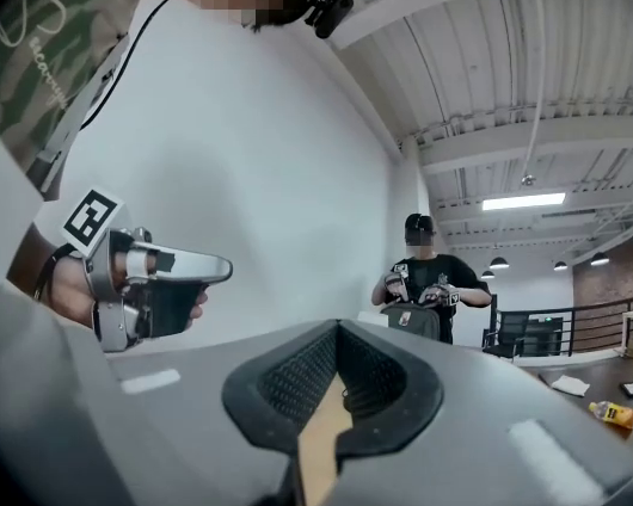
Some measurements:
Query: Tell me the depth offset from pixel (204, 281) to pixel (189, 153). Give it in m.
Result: About 0.28 m.
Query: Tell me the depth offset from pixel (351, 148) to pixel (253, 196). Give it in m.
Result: About -0.49 m.
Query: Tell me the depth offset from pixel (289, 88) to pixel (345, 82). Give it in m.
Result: About 0.27 m.
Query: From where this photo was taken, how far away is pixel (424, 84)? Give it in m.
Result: About 1.06 m.
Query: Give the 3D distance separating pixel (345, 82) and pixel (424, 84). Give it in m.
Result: About 0.83 m.
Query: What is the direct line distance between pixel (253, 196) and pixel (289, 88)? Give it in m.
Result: About 0.64 m.
